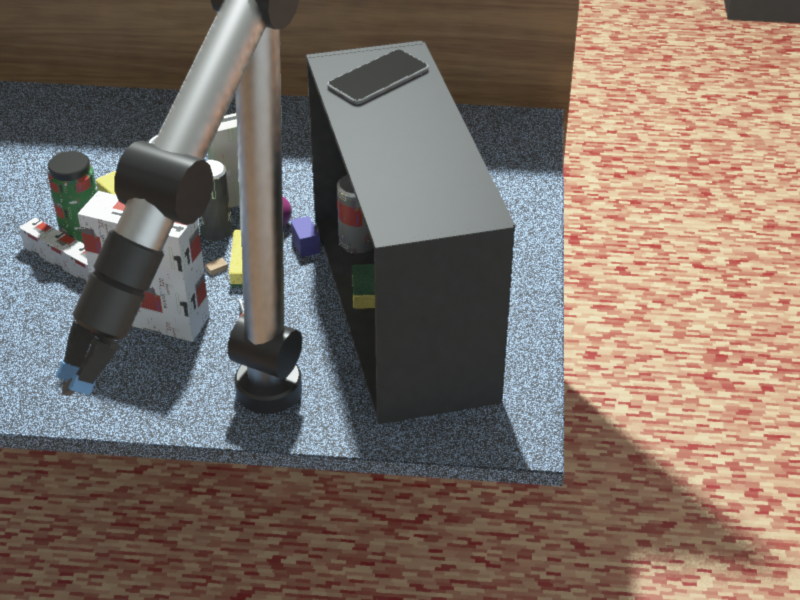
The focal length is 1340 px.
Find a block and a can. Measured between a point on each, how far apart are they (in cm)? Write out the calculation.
Block: at (305, 236), depth ≈ 219.9 cm
Can: at (217, 208), depth ≈ 220.3 cm
Gap in the image plane ≈ 15.2 cm
Depth gap = 220.3 − 219.9 = 0.4 cm
Total distance = √(gap in the image plane² + depth gap²) = √(15.2² + 0.4²) = 15.2 cm
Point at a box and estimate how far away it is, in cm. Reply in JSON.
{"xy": [55, 248], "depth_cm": 217.0}
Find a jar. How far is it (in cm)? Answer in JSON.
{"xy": [70, 189], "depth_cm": 215.6}
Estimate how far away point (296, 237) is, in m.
2.218
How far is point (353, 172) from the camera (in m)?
1.843
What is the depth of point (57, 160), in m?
2.168
